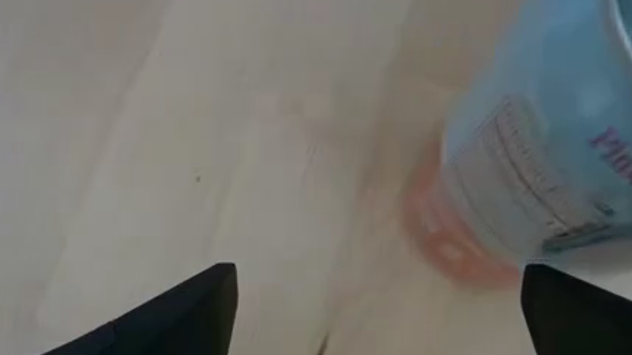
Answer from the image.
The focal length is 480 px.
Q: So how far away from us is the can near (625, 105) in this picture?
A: Close to 7.0 cm.
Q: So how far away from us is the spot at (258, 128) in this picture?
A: Close to 18.8 cm.
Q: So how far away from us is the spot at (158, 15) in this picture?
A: Close to 19.8 cm.
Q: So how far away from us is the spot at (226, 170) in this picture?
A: Close to 18.3 cm.
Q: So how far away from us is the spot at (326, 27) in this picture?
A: Close to 20.1 cm.
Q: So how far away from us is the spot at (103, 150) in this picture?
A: Close to 18.3 cm.
